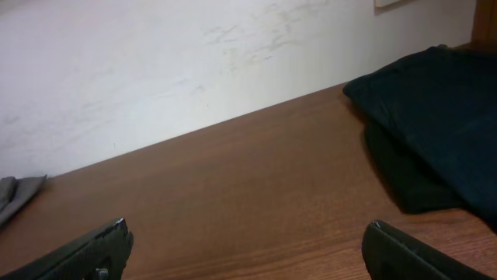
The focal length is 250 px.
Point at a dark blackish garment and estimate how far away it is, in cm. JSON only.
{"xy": [422, 193], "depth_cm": 26.8}
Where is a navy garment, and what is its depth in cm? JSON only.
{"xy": [429, 96], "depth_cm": 39.0}
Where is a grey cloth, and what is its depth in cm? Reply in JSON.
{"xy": [18, 190], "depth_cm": 61.2}
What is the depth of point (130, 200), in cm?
46.5
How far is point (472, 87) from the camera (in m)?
0.375
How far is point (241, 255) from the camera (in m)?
0.292
